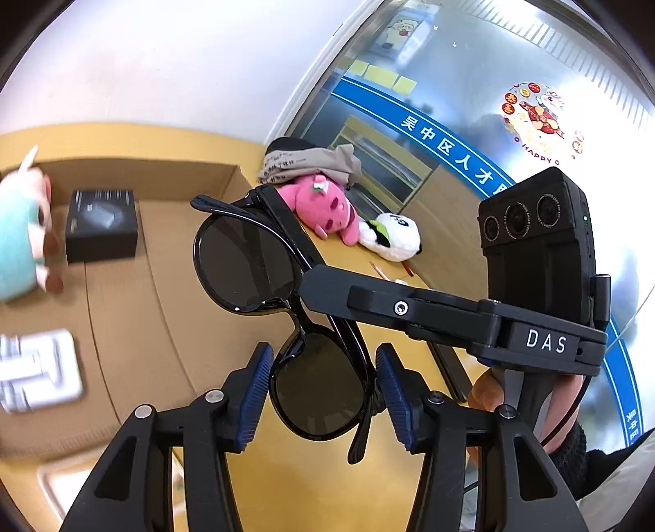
the spot at pixel (299,251) camera range - 0.11 meters.
pink plush pixel - (324,205)
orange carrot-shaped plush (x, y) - Not visible.
depth of the white panda plush - 0.65 meters.
depth to the spot at pixel (174,276) - 0.28 meters.
